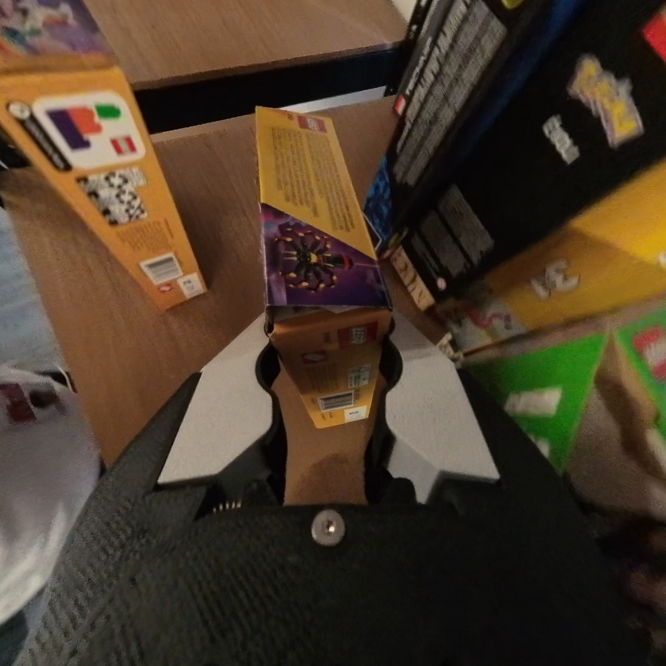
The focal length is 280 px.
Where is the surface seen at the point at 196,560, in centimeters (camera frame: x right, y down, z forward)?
(-2.3, 3.8, 4.6)

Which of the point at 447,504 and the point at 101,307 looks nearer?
the point at 447,504

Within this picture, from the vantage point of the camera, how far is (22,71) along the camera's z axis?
9.0 centimetres

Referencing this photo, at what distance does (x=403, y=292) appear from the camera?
0.323 m

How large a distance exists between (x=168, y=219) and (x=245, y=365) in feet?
0.434

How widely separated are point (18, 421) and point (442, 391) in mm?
419

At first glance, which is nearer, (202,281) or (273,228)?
(273,228)

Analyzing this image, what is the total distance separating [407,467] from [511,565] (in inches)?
1.01

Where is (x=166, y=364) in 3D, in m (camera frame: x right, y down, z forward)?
(-0.149, 0.028, 0.251)

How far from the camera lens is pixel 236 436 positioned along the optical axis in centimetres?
7.1

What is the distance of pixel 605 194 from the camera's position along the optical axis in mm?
144

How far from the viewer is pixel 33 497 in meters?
0.286

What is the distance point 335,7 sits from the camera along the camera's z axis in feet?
1.432

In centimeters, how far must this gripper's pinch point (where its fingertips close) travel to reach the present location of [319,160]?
7.4

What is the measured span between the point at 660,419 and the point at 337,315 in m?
0.140

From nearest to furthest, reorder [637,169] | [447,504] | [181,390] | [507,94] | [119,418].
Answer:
[447,504] → [181,390] → [637,169] → [507,94] → [119,418]

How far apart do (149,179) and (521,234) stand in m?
0.225

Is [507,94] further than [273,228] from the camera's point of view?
Yes

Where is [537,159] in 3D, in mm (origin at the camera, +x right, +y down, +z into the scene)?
(117, -100, 161)

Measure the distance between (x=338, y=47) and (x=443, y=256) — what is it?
15.68 inches

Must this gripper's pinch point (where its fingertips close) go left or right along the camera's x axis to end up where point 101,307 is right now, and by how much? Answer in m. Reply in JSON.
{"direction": "left", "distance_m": 0.207}

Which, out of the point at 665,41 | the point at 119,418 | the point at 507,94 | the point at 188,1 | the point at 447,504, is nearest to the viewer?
the point at 447,504

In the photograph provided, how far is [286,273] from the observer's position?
0.307 feet

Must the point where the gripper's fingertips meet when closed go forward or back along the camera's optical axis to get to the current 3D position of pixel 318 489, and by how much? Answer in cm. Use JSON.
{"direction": "forward", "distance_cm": 9.6}

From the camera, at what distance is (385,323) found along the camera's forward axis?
102 millimetres

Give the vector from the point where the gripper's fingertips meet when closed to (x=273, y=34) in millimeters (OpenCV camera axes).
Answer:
(-82, -404, 238)

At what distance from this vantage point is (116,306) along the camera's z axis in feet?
0.835
